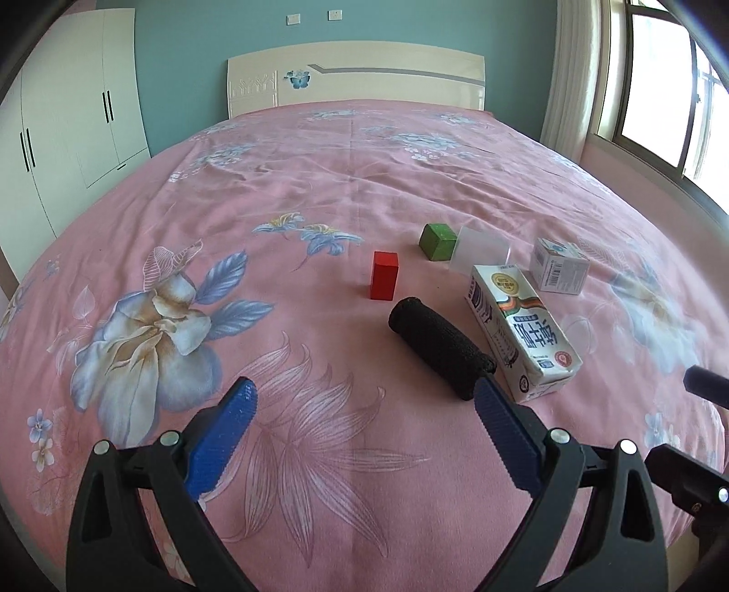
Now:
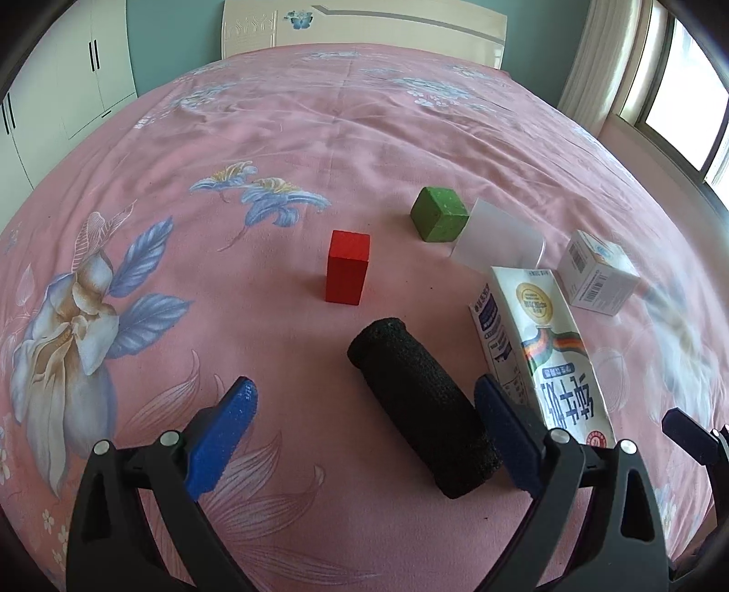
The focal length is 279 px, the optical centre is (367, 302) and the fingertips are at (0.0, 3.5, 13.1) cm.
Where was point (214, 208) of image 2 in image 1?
[279, 244]
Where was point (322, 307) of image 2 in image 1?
[369, 302]
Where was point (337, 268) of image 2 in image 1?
[379, 273]
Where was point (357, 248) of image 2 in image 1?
[391, 260]
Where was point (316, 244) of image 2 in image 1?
[359, 266]
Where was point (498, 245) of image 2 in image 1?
[480, 257]
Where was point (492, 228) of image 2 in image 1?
[475, 246]
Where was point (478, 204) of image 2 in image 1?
[462, 229]
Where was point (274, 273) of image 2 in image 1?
[333, 284]
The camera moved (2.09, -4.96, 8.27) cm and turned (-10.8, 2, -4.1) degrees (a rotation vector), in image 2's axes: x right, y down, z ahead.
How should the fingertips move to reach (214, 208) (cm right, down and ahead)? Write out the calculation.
Match in image 1: (279, 244)
Lens distortion: too large to triangulate
Depth by eye ≈ 18.9 cm
Right of the camera ≈ -12.2 cm
Down from the camera ≈ -7.5 cm
From the fingertips = (right, down, depth) − fingertips = (-12.2, -7.5, 18.9) − (0.0, 3.5, 13.1) = (-12.2, -11.0, 5.8) cm
Between the fingers? no
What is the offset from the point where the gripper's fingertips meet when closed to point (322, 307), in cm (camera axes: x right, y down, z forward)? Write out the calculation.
Match in image 1: (369, 302)
Lens distortion: small
Corrected for the turn = (369, 302) rotated by (10.8, -2, 4.1) degrees = (361, 249)
Shift in y = 249 − 307 = -58 px
Pixels from centre = 249 − 302 = -53 px
Depth = (focal length × move down − pixels from centre × move ahead) / shift = (279 × (-4.96) − (-53) × 8.27) / (-58) = (-1383.84 − (-438.31)) / (-58) = -945.53 / (-58) = 16.3 cm
Right of the camera = (x − centre x) × depth / focal length = (322 − 367) × 16.3 / 279 = -2.6 cm
Down from the camera = (y − centre y) × depth / focal length = (307 − 302) × 16.3 / 279 = 0.3 cm
From the fingertips = (right, down, depth) − fingertips = (-2.6, 0.3, 16.3) − (0.0, 3.5, 13.1) = (-2.6, -3.2, 3.2) cm
Between the fingers? no
